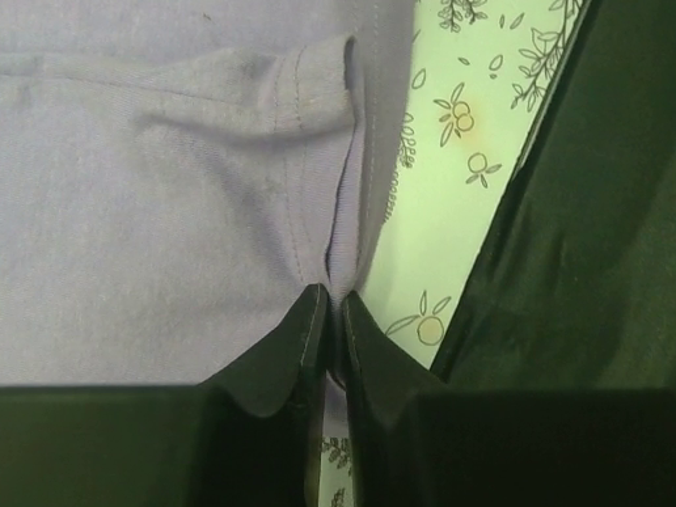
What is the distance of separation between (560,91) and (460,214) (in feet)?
0.156

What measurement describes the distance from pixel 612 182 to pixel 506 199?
0.032 meters

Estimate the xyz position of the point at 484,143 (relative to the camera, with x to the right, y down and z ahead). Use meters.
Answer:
(0.044, -0.033, 0.153)

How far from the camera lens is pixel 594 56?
0.151 metres

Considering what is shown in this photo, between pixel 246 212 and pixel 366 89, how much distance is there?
0.051m

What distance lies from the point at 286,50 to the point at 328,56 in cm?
1.5

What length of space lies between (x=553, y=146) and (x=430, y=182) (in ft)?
0.126

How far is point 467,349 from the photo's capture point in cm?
15.4

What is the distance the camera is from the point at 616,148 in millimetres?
151

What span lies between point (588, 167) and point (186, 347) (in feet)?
0.436

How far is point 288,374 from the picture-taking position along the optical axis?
0.280 feet

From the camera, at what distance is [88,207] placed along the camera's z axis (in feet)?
0.514

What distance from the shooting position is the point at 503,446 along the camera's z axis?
0.102ft

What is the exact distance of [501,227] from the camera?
0.153 meters

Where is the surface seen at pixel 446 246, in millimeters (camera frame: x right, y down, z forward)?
(32, -2, 154)

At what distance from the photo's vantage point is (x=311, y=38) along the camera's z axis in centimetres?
15.3

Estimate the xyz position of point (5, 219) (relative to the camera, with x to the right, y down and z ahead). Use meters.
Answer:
(-0.104, -0.011, 0.159)

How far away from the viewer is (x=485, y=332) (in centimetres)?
15.4
